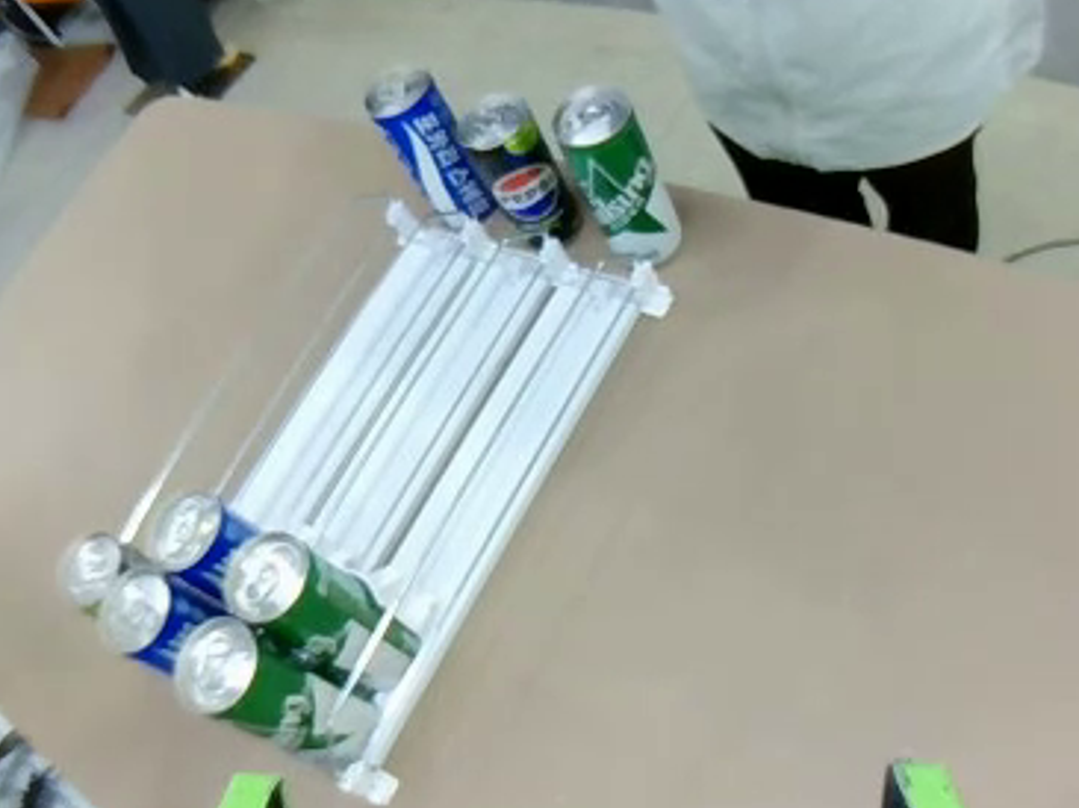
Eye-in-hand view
Q: Looking at the green can at (599, 134), how wide is it (cm)? A rough figure will do. Just the number.
A: 5
